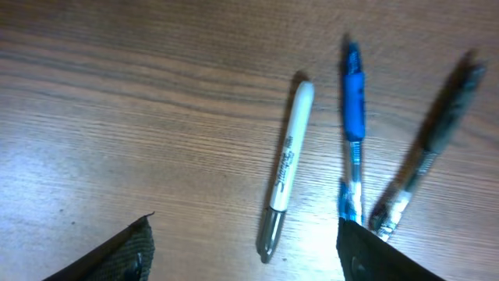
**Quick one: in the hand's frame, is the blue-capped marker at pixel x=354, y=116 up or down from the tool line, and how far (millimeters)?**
Up: 21 mm.

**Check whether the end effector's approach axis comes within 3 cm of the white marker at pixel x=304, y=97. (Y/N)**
N.

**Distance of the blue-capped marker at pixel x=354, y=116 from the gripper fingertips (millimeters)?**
99 mm.

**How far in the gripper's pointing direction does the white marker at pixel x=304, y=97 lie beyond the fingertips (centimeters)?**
7.7 cm.

